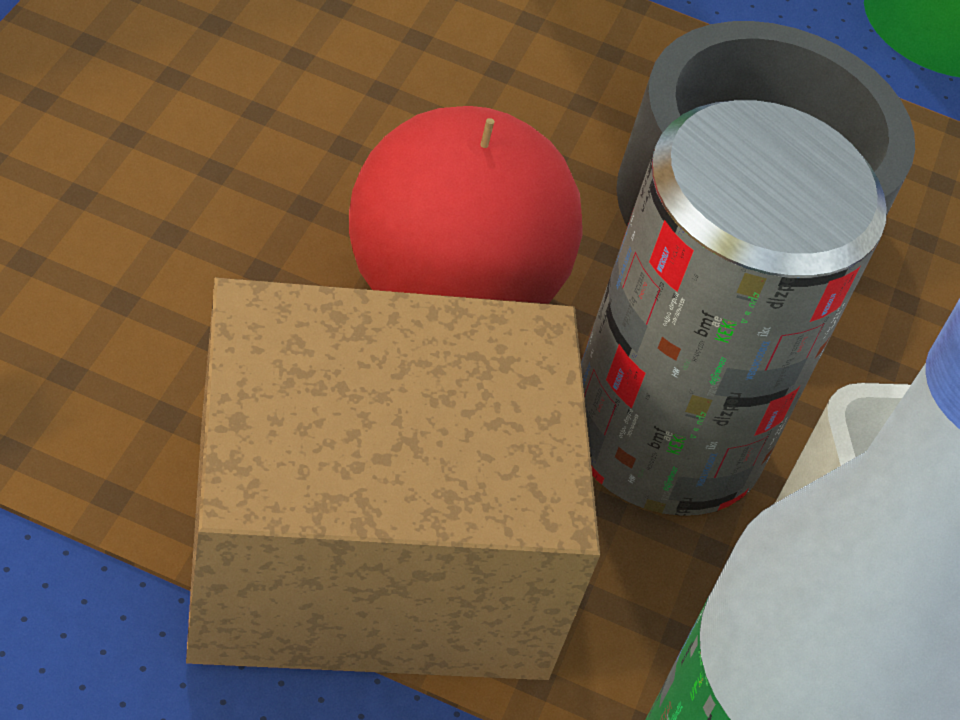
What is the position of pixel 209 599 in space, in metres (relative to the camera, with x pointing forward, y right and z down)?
(0.476, -0.072, 0.063)

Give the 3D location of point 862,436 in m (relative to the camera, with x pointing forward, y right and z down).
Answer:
(0.519, 0.110, 0.022)

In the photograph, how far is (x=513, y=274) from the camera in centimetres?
55.1

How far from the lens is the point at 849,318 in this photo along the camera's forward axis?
0.63 metres

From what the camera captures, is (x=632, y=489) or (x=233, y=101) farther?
(x=233, y=101)

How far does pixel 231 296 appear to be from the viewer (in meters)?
0.50

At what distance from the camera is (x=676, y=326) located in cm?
49.8

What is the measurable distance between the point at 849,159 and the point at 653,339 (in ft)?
0.24

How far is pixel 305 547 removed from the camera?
1.504ft

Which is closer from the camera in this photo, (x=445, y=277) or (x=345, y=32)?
(x=445, y=277)

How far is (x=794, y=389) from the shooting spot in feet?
1.72

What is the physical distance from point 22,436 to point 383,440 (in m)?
0.13

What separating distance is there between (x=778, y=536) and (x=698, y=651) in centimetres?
4.1

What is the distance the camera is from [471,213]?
54.3 centimetres

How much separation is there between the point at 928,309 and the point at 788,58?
0.339 ft

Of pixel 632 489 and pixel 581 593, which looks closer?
pixel 581 593

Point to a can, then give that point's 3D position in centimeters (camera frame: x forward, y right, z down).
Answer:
(723, 301), at (48.3, 6.5, -1.6)

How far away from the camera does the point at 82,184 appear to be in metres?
0.61
